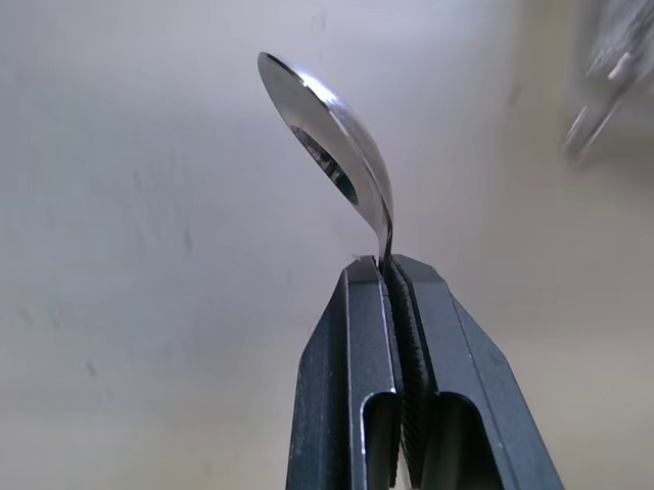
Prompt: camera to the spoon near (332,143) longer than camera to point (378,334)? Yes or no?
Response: Yes.

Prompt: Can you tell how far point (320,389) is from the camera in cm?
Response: 6.1 centimeters.

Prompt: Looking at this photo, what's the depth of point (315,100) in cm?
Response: 8.7 centimeters.

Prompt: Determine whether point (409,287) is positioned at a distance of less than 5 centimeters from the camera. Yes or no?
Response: No.

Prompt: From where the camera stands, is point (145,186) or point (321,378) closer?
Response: Point (321,378).

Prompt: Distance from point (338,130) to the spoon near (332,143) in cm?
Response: 0.4 centimeters.

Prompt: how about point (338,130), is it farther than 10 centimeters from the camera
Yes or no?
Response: No.

